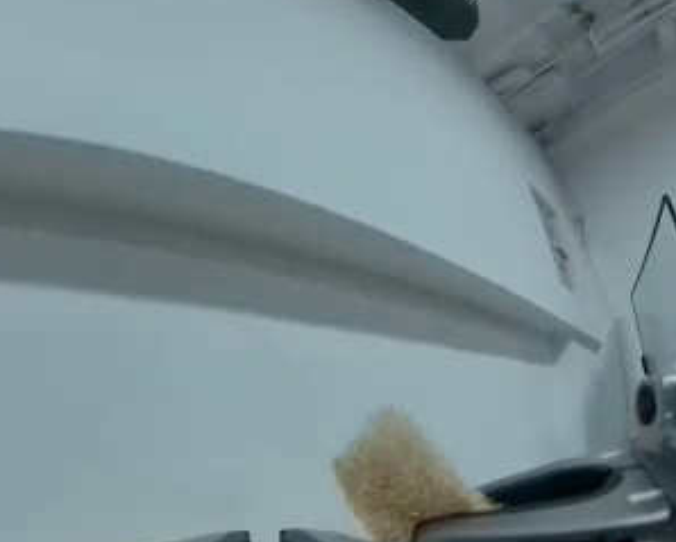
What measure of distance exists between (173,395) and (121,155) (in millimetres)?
346

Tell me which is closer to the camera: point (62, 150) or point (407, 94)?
point (62, 150)

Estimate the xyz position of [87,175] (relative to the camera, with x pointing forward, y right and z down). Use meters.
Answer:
(0.400, -0.333, -0.151)

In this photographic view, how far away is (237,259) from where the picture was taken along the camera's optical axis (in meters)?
0.594

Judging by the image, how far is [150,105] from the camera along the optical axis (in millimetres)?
436

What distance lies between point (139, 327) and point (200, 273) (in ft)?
0.461

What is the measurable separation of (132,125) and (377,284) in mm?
578

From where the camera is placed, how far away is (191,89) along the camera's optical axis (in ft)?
1.626

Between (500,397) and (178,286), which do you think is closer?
(178,286)

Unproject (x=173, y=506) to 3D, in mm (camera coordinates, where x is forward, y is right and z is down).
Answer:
(365, -220, 328)

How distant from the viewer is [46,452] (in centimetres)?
29.0

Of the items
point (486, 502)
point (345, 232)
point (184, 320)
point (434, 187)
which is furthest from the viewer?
point (434, 187)

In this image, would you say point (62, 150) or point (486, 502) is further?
point (62, 150)

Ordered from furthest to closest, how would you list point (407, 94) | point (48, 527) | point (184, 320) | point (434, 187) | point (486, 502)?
point (407, 94) > point (434, 187) > point (184, 320) > point (48, 527) > point (486, 502)

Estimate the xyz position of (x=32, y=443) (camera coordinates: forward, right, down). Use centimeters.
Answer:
(28.3, -38.0, 20.4)

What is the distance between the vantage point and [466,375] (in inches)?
35.77

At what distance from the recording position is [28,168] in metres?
0.351

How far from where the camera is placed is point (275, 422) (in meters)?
0.521

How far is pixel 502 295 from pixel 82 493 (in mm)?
1053

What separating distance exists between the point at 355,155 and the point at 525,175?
43.85 inches

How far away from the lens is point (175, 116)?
0.455 metres

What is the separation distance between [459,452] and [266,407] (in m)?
0.551

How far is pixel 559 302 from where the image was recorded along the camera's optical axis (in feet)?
3.987
